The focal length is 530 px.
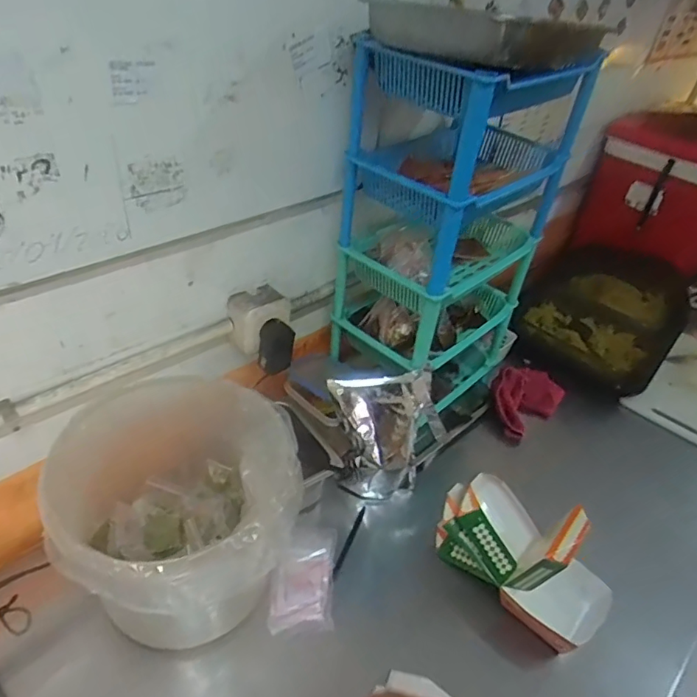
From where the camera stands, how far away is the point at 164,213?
599 mm

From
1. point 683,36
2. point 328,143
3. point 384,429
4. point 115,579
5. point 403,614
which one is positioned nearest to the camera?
point 115,579

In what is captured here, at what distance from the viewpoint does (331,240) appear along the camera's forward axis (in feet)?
2.72

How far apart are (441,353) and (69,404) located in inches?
21.86

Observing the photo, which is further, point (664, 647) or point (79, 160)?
point (664, 647)

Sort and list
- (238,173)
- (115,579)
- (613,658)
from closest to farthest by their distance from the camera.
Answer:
(115,579) → (238,173) → (613,658)

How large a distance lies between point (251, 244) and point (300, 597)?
481mm

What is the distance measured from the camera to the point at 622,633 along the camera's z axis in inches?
63.23

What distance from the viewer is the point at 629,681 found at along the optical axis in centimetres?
166.5

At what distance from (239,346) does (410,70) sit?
1.390ft

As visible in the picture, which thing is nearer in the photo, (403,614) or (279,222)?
(279,222)

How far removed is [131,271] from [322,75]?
33.6cm

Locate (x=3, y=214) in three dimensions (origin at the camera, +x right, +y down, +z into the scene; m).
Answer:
(-0.320, -0.124, 0.487)

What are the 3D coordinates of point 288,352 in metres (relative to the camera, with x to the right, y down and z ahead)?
(-0.089, 0.006, 0.781)

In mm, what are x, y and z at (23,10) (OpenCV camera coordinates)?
(-260, -270, 421)

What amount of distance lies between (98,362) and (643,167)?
131.0 centimetres

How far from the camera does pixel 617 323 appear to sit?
1.24m

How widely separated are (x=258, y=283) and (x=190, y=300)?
11.1 cm

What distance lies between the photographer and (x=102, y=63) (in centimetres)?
48.0

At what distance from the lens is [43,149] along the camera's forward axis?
18.97 inches

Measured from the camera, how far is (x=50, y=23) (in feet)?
1.43

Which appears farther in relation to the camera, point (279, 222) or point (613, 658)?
point (613, 658)

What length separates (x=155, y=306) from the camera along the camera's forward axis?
0.66 metres
